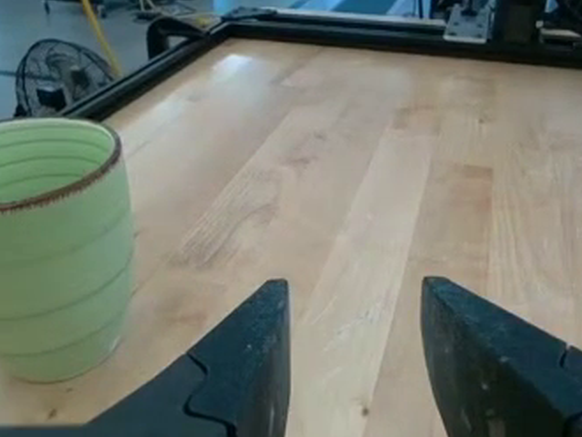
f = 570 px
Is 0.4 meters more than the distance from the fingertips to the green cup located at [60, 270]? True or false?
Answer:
true
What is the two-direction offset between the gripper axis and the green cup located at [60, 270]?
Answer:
0.106 meters to the left / 0.050 meters down
